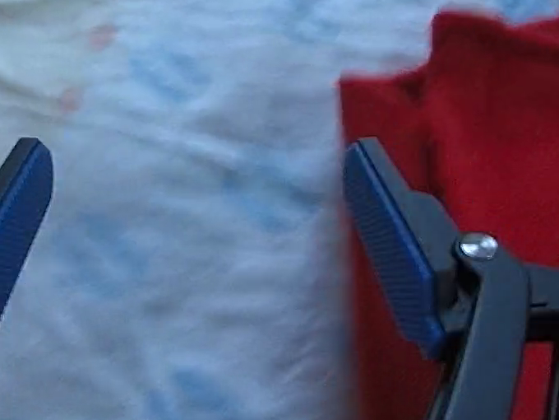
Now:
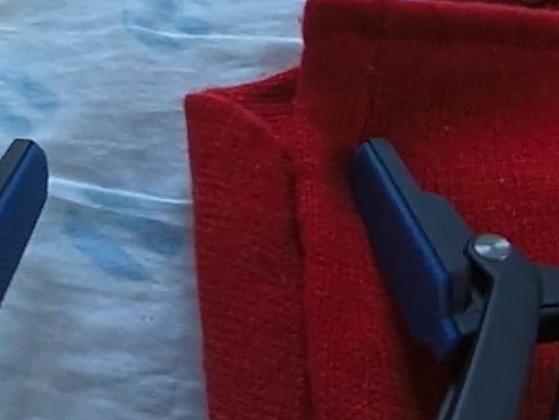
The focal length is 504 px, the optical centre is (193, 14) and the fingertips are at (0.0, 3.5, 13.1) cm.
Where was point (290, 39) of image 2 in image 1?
[407, 47]
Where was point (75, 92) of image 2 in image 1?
[226, 72]
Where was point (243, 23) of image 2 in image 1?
[366, 30]
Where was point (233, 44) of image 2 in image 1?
[359, 46]
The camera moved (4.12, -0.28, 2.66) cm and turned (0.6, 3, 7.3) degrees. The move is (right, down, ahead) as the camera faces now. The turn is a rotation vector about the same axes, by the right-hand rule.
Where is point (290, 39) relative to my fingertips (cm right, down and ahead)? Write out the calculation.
In image 1: (407, 47)
Lens distortion: too large to triangulate
Estimated depth ≈ 15.4 cm
Right of the camera = (x - centre x) × depth / focal length = (290 - 193) × 15.4 / 504 = 3.0 cm
Down from the camera = (y - centre y) × depth / focal length = (39 - 14) × 15.4 / 504 = 0.8 cm
From the fingertips = (right, down, depth) - fingertips = (3.0, 0.8, 15.4) - (0.0, 3.5, 13.1) = (3.0, -2.7, 2.3) cm
Would closing now pinch that exact spot? no
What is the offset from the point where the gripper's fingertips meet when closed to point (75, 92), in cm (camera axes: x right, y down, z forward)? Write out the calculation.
In image 1: (226, 72)
Lens distortion: small
Corrected for the turn = (226, 72) rotated by (-0.6, -3, -7.3) degrees = (207, 74)
Parallax in x = 207 - 75 = 132 px
Pixels from centre = 207 - 193 = 14 px
Depth = (focal length × move right - pixels from centre × move ahead) / parallax = (504 × 4.12 - 14 × 2.66) / 132 = (2076.48 - 37.24) / 132 = 2039.24 / 132 = 15.4 cm
Right of the camera ≈ -3.8 cm
Down from the camera ≈ 2.5 cm
From the fingertips = (right, down, depth) - fingertips = (-3.8, 2.5, 15.4) - (0.0, 3.5, 13.1) = (-3.8, -1.0, 2.3) cm
Would closing now pinch that exact spot? no
